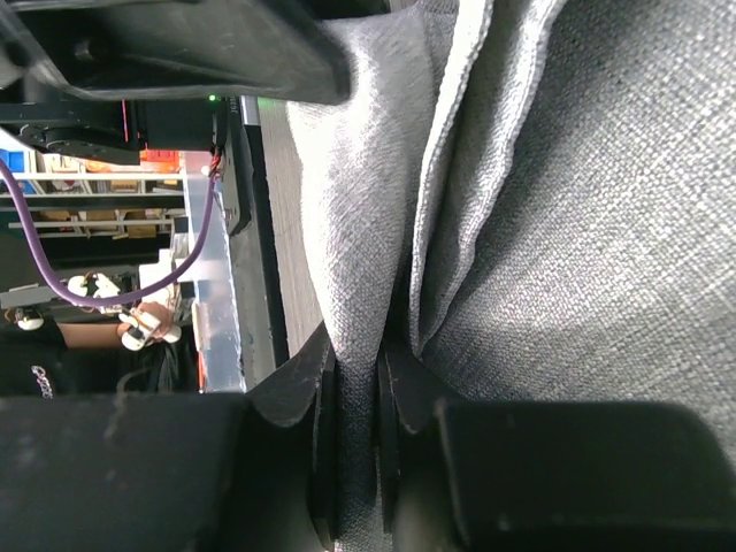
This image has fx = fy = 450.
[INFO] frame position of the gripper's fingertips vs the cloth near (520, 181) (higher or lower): Lower.
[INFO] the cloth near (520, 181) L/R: Right.
